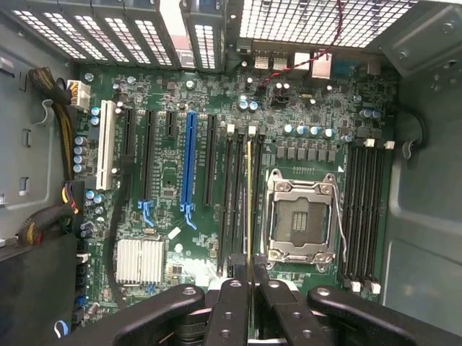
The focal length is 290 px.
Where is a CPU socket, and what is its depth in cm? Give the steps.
Location: (300, 216)
Edges: (297, 262), (303, 180)
Apparent size = √((303 - 297)² + (262 - 180)²) = 82 px
Physical size ≈ 8.4 cm
Depth = focal length · physical size / apparent size = 290 · 8.4 / 82 = 29.7 cm
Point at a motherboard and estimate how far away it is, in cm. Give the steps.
Location: (273, 167)
Edges: (85, 193), (388, 188)
Apparent size = √((388 - 85)² + (193 - 188)²) = 303 px
Physical size ≈ 30.7 cm
Depth = focal length · physical size / apparent size = 290 · 30.7 / 303 = 29.4 cm
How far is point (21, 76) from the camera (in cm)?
21.3
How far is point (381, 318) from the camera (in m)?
0.08
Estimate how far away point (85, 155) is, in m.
0.28
